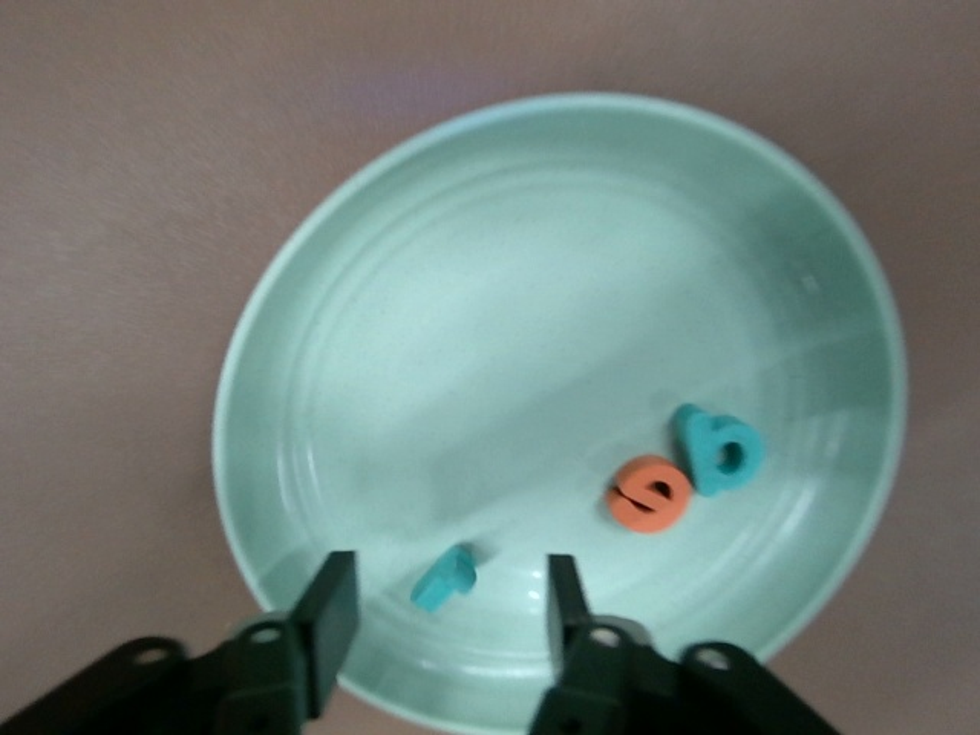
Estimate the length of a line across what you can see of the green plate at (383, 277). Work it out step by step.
True size ≈ 19.4 cm
Edge pixels: (219, 508), (893, 302)
Size in the image = √((893 - 219)² + (508 - 302)²) = 705 px
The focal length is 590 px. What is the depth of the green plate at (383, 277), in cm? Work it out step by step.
Distance = focal length × true size / size in the image = 590 × 19.4 / 705 = 16.2 cm
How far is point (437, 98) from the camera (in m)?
0.16
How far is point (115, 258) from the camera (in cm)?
16.4
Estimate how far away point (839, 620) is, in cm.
23.0
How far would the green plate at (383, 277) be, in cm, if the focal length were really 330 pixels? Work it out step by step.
Distance = focal length × true size / size in the image = 330 × 19.4 / 705 = 9.1 cm
